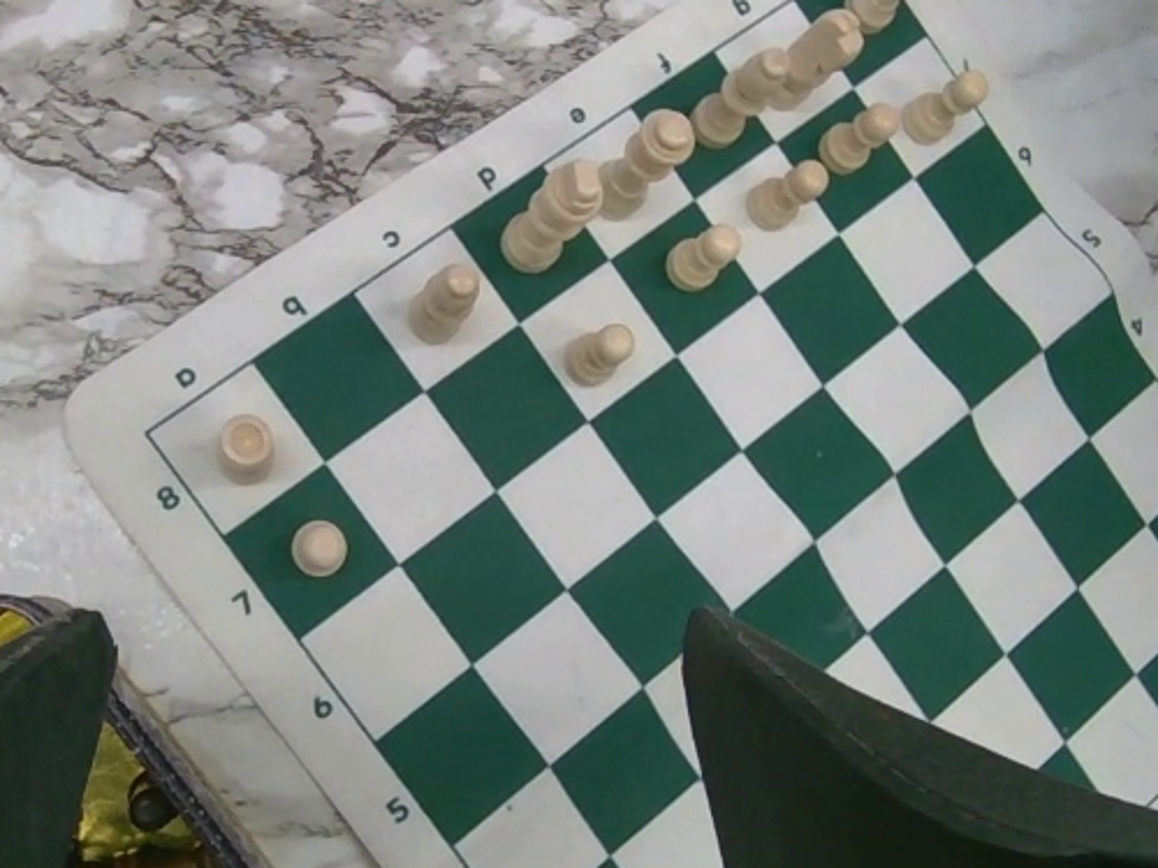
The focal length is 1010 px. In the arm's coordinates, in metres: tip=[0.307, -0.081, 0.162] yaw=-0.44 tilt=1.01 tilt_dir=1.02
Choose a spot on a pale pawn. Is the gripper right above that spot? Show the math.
Pale pawn: at (934, 112)
Where the gripper would land: (321, 635)
Error right in the image ≈ 0.200 m
Error up in the image ≈ 0.173 m
Image right, in the arm's axes = (cos(yaw), sin(yaw)) = (cos(-0.44), sin(-0.44)) = (0.905, -0.426)
Image up, in the arm's axes = (-sin(yaw), cos(yaw)) = (0.426, 0.905)
Move = error right × image right + error up × image up = 0.200 × (0.905, -0.426) + 0.173 × (0.426, 0.905) = (0.255, 0.071) m
Goal = tip + move = (0.307, -0.081) + (0.255, 0.071) = (0.562, -0.010) m
Length of the move = √(0.255² + 0.071²) = 0.265 m
Lined up (within 0.02 m)? 0.265 ≥ 0.02, so no
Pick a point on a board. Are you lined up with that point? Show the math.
Board: at (906, 452)
Where the gripper would land: (321, 635)
Error right in the image ≈ 0.192 m
Error up in the image ≈ 0.059 m
Image right, in the arm's axes = (cos(yaw), sin(yaw)) = (cos(-0.44), sin(-0.44)) = (0.905, -0.426)
Image up, in the arm's axes = (-sin(yaw), cos(yaw)) = (0.426, 0.905)
Move = error right × image right + error up × image up = 0.192 × (0.905, -0.426) + 0.059 × (0.426, 0.905) = (0.199, -0.028) m
Goal = tip + move = (0.307, -0.081) + (0.199, -0.028) = (0.506, -0.109) m
Length of the move = √(0.199² + (-0.028)²) = 0.201 m
Lined up (within 0.02 m)? 0.201 ≥ 0.02, so no
